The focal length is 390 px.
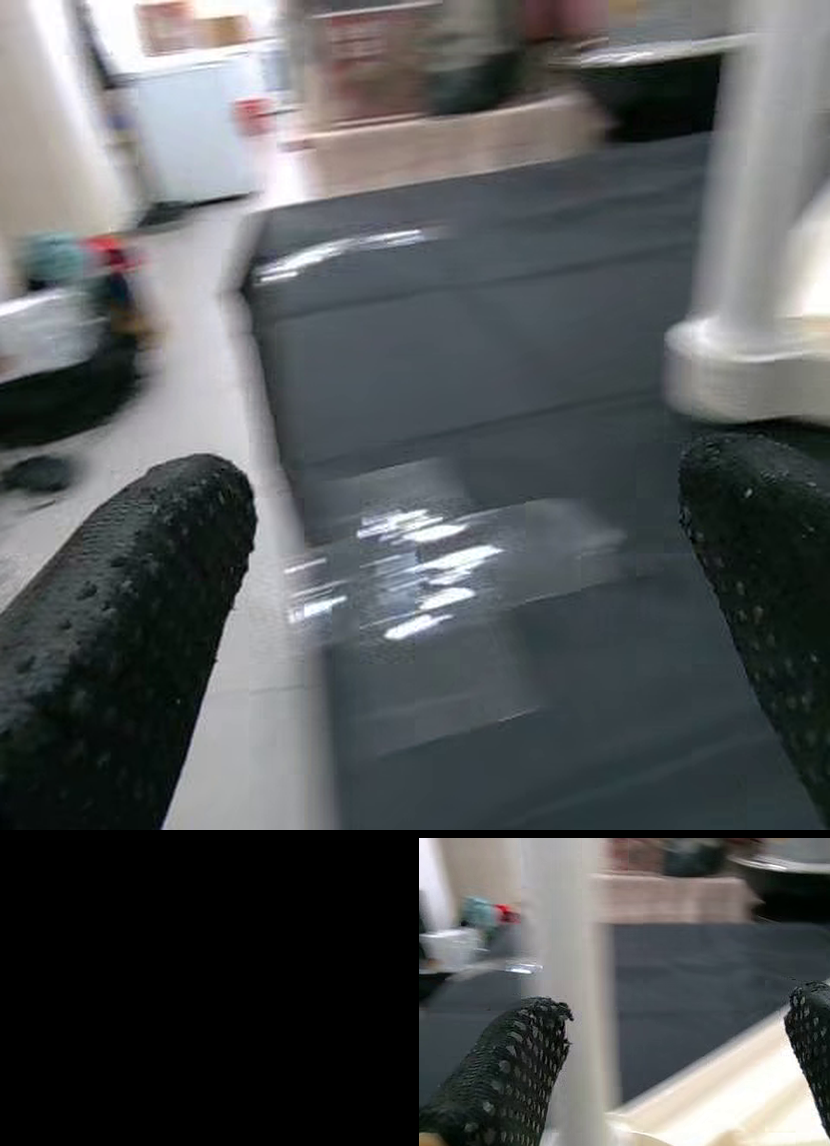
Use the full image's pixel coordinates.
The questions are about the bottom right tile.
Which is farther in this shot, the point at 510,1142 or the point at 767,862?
the point at 767,862

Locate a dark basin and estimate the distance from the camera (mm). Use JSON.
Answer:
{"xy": [804, 873], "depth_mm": 803}

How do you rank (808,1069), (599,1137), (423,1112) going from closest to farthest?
(423,1112) → (808,1069) → (599,1137)

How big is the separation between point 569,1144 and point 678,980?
12.52 inches

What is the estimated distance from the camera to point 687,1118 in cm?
25.9

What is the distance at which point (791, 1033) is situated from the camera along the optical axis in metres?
0.10

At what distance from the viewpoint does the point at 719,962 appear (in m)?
0.54

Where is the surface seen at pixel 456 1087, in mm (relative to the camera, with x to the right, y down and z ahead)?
(-27, 15, 64)

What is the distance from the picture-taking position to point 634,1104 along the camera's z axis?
0.908 feet

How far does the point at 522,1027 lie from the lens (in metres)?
0.08

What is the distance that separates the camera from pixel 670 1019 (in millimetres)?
401

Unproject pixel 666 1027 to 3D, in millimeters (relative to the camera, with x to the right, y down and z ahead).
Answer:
(43, 36, 387)

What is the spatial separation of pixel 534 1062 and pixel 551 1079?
0.038 feet

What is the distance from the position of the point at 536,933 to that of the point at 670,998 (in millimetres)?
295

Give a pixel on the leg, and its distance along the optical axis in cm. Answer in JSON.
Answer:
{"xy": [561, 956], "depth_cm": 16.5}

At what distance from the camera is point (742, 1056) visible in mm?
306

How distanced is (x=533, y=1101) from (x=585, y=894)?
102 mm

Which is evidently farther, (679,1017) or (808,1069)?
(679,1017)

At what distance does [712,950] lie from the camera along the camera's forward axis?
1.932 ft
